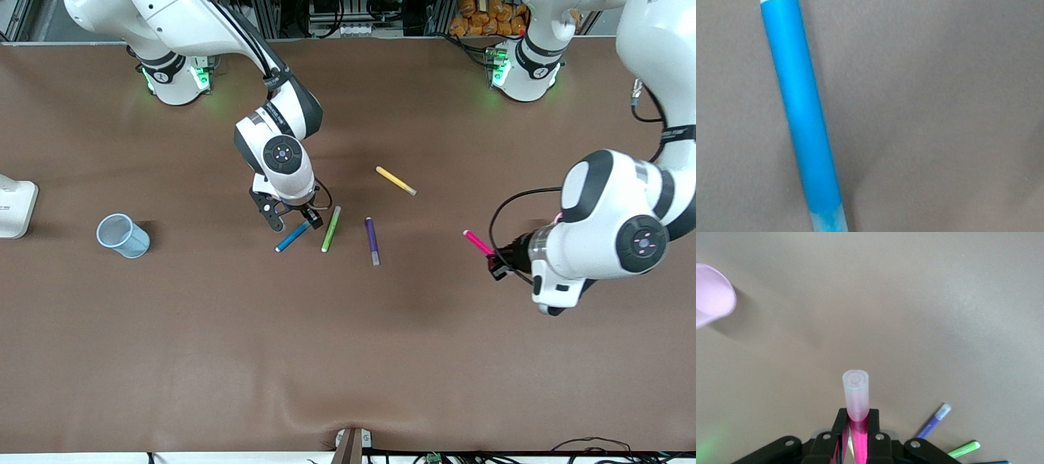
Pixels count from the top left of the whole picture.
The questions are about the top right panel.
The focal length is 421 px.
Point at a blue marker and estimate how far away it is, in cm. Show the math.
Position in the image: (806, 131)
Edges: (791, 137), (826, 130)
Apparent span = sqrt((826 - 791)**2 + (137 - 130)**2) = 36 px
Real span ~ 1.5 cm
Distance = focal length * real span / apparent span = 421 * 1.5 / 36 = 17.5 cm
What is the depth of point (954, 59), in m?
0.191
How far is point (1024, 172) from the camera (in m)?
0.204
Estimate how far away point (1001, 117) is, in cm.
19.8
